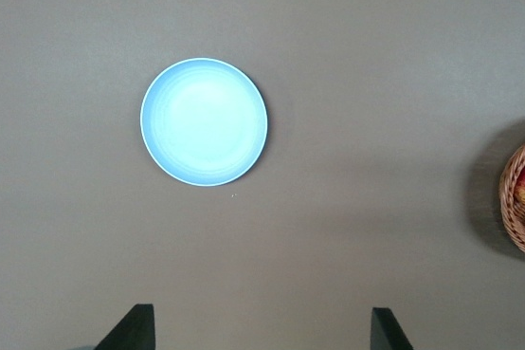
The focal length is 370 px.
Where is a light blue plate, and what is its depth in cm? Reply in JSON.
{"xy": [204, 112], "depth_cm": 59.2}
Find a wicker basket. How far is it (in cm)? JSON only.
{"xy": [517, 216], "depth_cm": 61.6}
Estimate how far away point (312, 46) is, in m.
0.579
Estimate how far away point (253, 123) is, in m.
0.592
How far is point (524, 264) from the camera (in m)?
0.664
